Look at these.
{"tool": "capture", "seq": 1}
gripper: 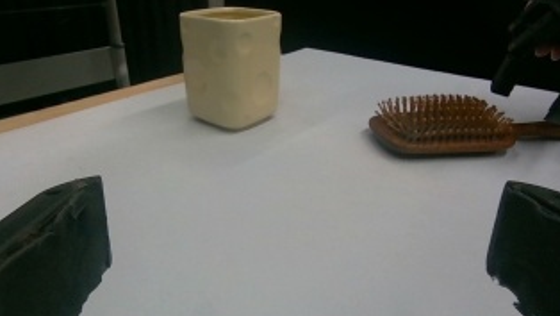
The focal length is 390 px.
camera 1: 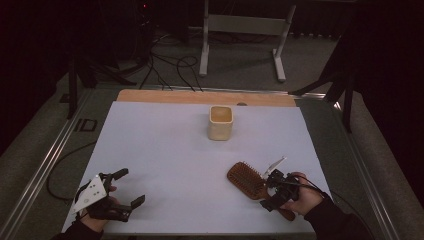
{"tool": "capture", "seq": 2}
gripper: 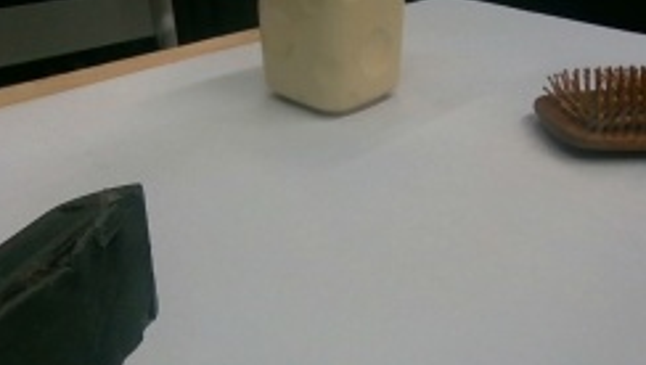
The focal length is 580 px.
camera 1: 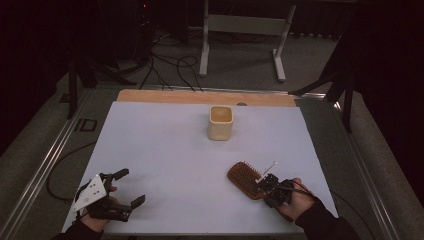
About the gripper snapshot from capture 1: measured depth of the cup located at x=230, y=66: 36.7 centimetres
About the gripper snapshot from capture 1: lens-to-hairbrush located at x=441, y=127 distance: 36.8 centimetres
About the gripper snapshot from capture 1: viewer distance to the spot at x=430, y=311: 20.4 centimetres
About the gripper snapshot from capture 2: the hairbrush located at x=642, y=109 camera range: 34.4 centimetres
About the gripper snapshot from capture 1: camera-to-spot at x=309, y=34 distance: 151.8 centimetres
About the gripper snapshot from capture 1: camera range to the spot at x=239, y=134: 39.9 centimetres
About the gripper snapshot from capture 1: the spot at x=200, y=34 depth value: 37.0 centimetres
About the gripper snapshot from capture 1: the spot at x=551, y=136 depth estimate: 40.6 centimetres
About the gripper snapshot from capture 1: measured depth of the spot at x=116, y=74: 179.1 centimetres
